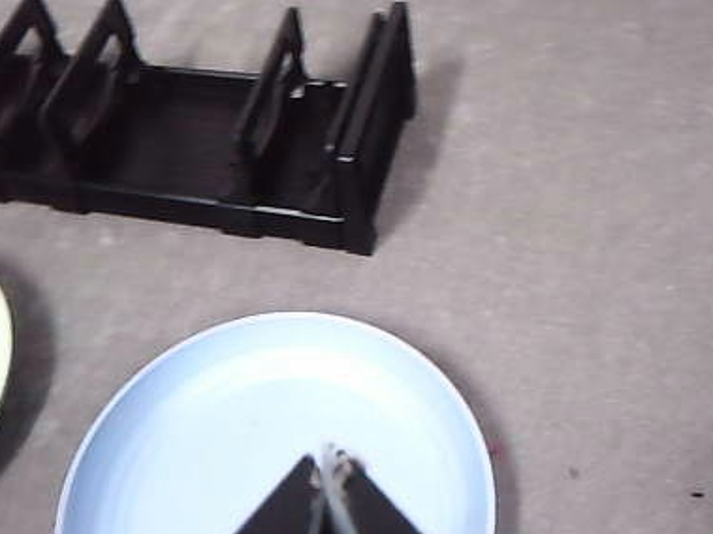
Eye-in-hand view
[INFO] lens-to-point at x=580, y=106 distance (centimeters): 52
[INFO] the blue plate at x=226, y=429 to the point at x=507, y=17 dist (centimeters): 33
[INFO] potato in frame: No.
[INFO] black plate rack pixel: x=95, y=119
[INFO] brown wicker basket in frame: No.
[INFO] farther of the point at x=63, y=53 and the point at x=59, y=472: point at x=63, y=53
